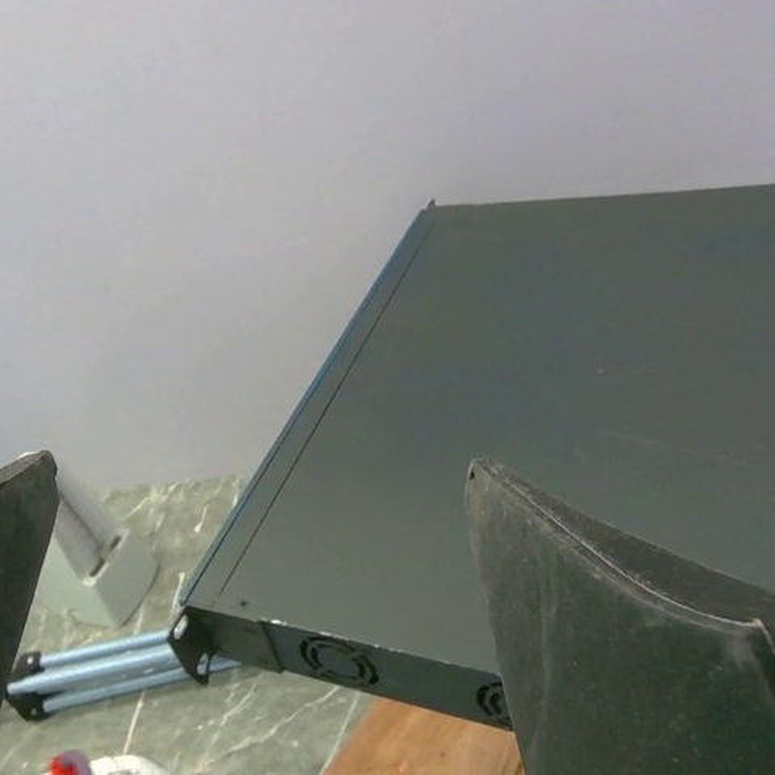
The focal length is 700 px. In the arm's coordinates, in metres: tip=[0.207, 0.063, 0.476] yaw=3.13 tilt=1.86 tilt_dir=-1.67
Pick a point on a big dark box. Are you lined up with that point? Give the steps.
Big dark box: at (588, 422)
Going straight down, the gripper lands: below the picture
Gap right in the picture ~ 0.123 m
Gap up in the picture ~ 0.180 m
Picture right, in the arm's axes = (cos(yaw), sin(yaw)) = (cos(3.13), sin(3.13)) = (-1.000, 0.012)
Picture up, in the arm's axes = (-sin(yaw), cos(yaw)) = (-0.012, -1.000)
Move = gap right * picture right + gap up * picture up = 0.123 * (-1.000, 0.012) + 0.180 * (-0.012, -1.000) = (-0.125, -0.179) m
Goal = tip + move = (0.207, 0.063) + (-0.125, -0.179) = (0.082, -0.116) m
Distance to move = sqrt((-0.125)**2 + (-0.179)**2) = 0.218 m
Lined up (within 0.02 m)? 0.218 >= 0.02, so no
